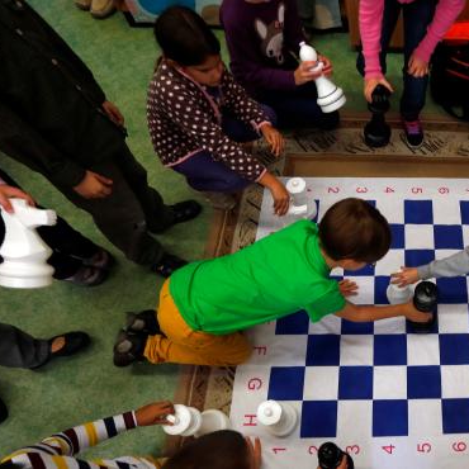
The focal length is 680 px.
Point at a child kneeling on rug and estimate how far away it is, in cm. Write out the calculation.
Location: (264, 290)
Edges: (114, 351), (391, 237)
Apparent span = √((391 − 114)² + (351 − 237)²) = 300 px
Actual span ≈ 92.3 cm
Distance = focal length × actual span / apparent span = 680 × 92.3 / 300 = 209.2 cm
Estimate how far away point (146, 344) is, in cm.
235.1
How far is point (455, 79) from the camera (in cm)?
288.2
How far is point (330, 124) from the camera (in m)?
2.968
